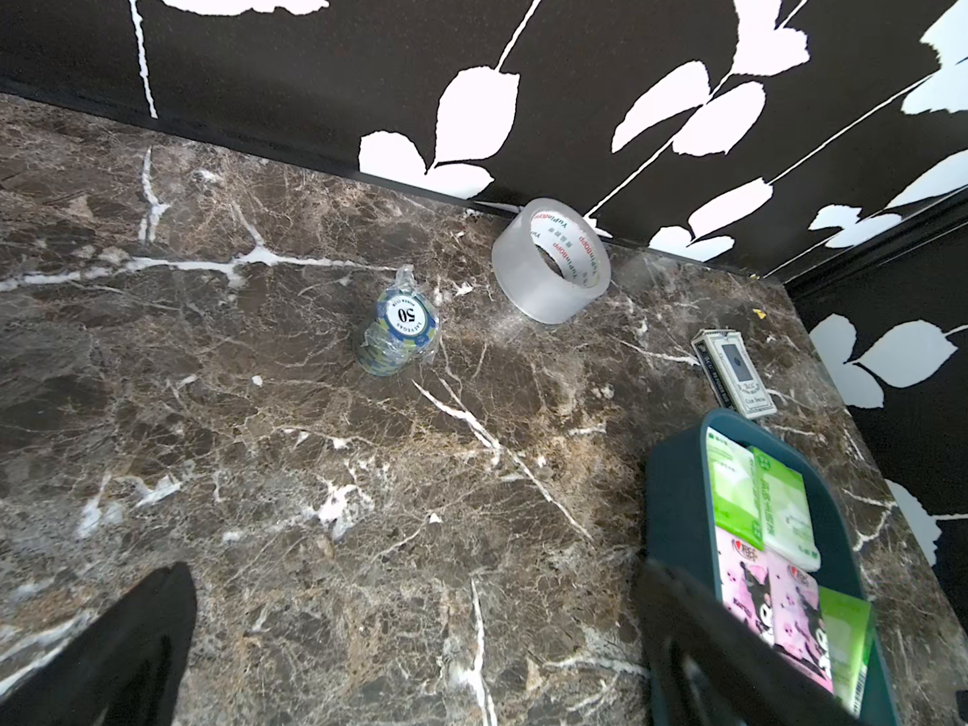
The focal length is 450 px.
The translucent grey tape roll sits 15.0 inches from the gripper's fingertips.
